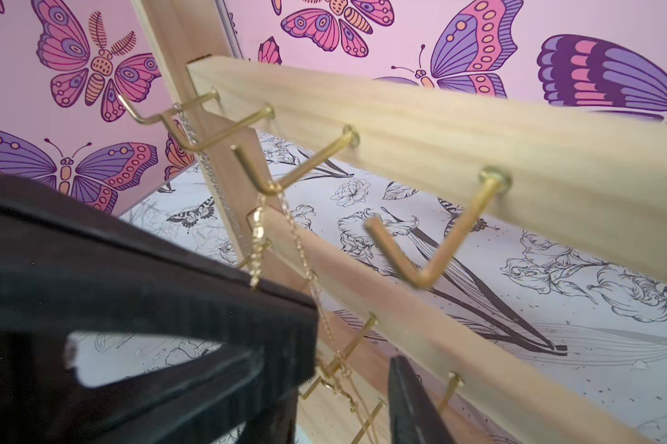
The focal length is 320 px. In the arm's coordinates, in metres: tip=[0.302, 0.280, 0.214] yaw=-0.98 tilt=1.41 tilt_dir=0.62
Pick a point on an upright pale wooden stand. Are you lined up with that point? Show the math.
Upright pale wooden stand: at (483, 154)
Spot straight below the gripper: below the picture
Gap right in the picture ~ 0.042 m
Gap up in the picture ~ 0.015 m
Picture right, in the arm's axes = (cos(yaw), sin(yaw)) = (cos(-0.98), sin(-0.98)) = (0.557, -0.830)
Picture up, in the arm's axes = (-sin(yaw), cos(yaw)) = (0.830, 0.557)
Move = gap right * picture right + gap up * picture up = 0.042 * (0.557, -0.830) + 0.015 * (0.830, 0.557) = (0.036, -0.027) m
Target = tip + move = (0.302, 0.280) + (0.036, -0.027) = (0.338, 0.253) m
Length of the move = sqrt(0.036**2 + (-0.027)**2) = 0.045 m
Lined up (within 0.02 m)? 0.045 >= 0.02, so no
